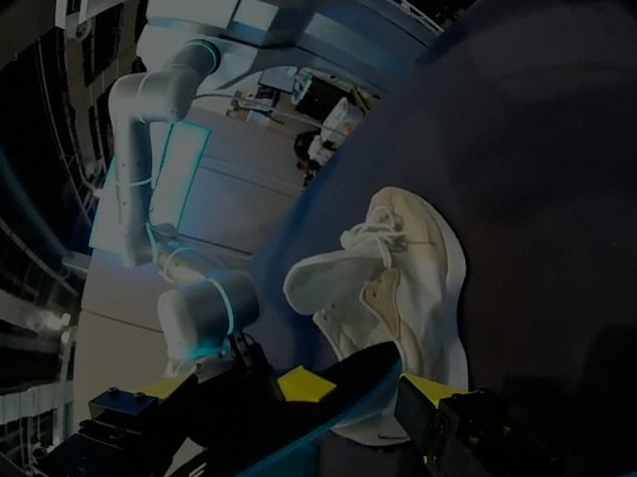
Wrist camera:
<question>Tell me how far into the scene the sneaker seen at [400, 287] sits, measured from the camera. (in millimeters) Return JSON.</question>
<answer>{"value_mm": 216}</answer>
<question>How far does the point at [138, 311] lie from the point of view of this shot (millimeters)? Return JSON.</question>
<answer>{"value_mm": 1807}</answer>
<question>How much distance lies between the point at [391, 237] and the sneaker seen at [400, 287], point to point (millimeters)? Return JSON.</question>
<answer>{"value_mm": 61}</answer>
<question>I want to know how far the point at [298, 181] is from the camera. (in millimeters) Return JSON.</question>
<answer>{"value_mm": 2990}</answer>
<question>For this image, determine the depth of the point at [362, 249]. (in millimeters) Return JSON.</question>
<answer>{"value_mm": 242}</answer>
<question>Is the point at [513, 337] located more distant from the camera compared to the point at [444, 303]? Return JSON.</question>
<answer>{"value": false}</answer>
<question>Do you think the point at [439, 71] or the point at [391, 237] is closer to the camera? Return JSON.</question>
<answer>{"value": "point at [391, 237]"}</answer>
